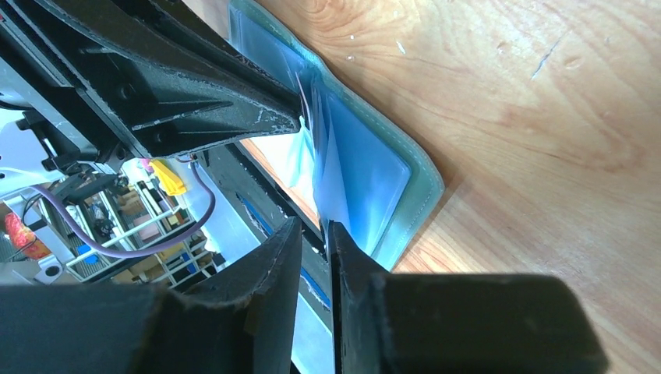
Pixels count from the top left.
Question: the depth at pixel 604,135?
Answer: 8.0 cm

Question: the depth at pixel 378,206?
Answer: 16.2 cm

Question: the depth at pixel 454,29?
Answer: 9.7 cm

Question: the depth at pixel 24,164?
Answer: 34.4 cm

